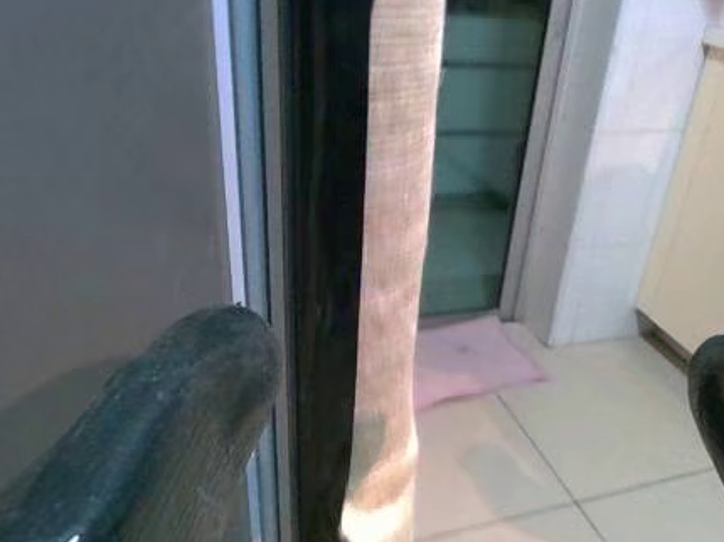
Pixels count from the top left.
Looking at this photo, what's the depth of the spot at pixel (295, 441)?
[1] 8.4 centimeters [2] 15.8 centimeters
2

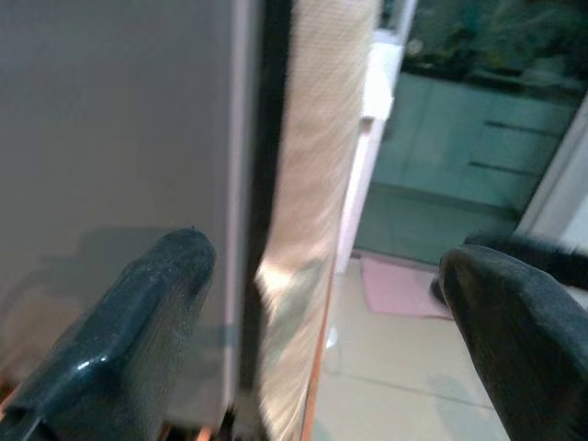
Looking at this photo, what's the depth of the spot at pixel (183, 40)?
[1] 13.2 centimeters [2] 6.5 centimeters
1

